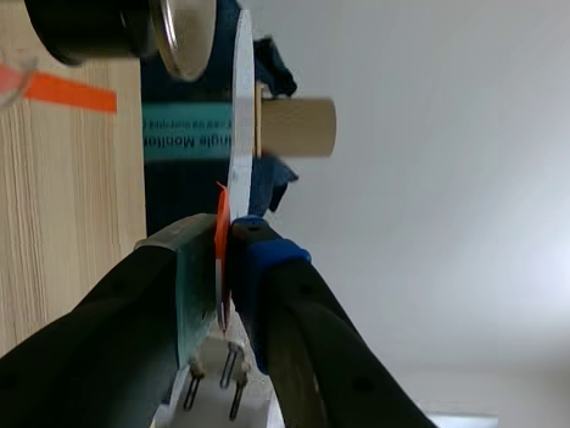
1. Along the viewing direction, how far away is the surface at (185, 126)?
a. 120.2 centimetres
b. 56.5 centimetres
b
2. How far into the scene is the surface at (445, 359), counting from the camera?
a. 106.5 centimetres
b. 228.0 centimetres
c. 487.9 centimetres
b
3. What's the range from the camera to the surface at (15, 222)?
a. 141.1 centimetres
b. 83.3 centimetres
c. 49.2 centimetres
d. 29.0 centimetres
d
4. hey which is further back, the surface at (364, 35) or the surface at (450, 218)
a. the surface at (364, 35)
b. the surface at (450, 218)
b
